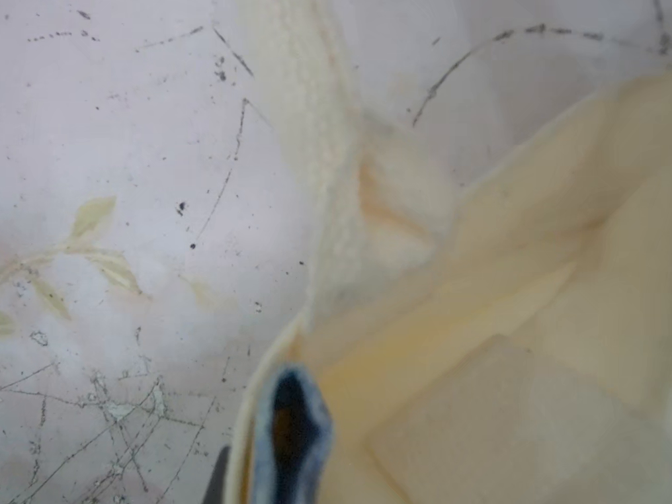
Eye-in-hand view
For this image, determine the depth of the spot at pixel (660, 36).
11.3 cm
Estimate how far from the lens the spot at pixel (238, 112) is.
13.8 cm
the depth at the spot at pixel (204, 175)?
14.7 cm
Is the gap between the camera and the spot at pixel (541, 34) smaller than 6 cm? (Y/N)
N
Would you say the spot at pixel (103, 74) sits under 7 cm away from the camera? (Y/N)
N
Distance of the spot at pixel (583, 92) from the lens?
11.9 cm
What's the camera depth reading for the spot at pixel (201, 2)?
13.1 cm
